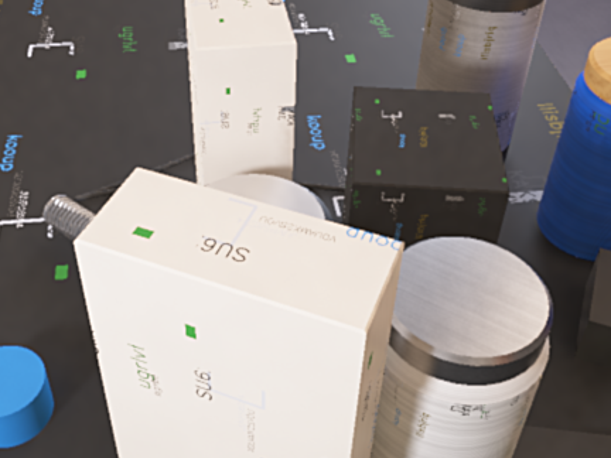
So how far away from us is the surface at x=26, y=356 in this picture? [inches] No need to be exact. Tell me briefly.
Somewhere near 16 in.
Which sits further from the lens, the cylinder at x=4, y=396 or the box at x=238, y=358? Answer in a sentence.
The more distant is the cylinder.
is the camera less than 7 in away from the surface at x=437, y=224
no
